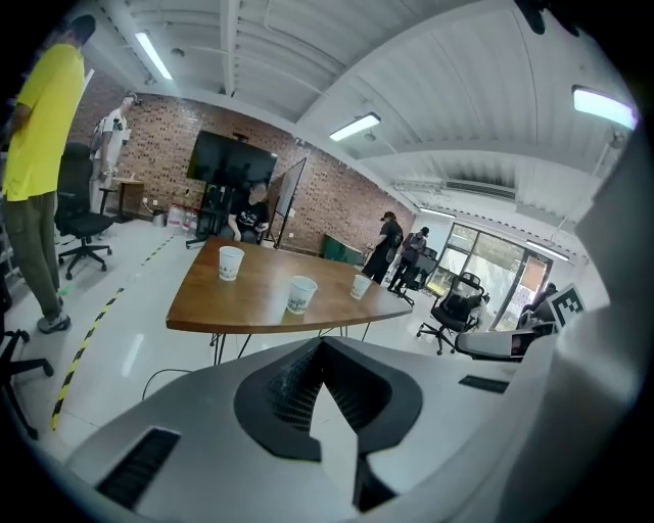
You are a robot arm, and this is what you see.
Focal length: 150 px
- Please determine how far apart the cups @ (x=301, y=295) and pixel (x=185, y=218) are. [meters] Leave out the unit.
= 2.96
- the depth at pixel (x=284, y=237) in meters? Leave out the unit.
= 3.49
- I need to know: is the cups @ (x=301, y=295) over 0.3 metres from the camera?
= yes
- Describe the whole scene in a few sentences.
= A wide fisheye view shows a bright room with brick walls, a white ribbed ceiling and a glossy pale floor marked with yellow and black striped tape. A wooden table holding three paper cups stands just beyond the gripper, with a large dark screen behind it. Several people are standing or sitting around the room among black office chairs, and there are glass doors on the right.
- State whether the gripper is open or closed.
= I can't tell for sure
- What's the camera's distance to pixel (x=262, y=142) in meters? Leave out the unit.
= 2.53
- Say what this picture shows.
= It shows a fisheye view of a brick-walled workspace with three paper cups on a wooden table and several people around the room.
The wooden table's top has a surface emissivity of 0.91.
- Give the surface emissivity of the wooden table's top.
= 0.91
